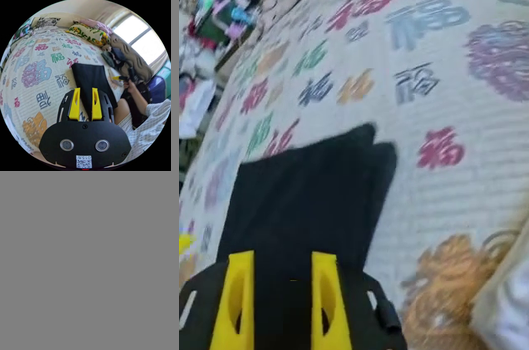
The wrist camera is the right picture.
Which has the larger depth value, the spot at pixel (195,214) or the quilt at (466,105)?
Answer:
the spot at pixel (195,214)
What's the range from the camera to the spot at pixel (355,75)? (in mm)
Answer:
approx. 400 millimeters
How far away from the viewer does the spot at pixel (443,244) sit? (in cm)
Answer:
approx. 19 centimeters
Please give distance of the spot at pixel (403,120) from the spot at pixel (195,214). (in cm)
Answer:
approx. 64 centimeters
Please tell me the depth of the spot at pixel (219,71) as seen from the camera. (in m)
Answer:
approx. 1.79 meters
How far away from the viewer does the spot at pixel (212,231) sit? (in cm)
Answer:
approx. 47 centimeters
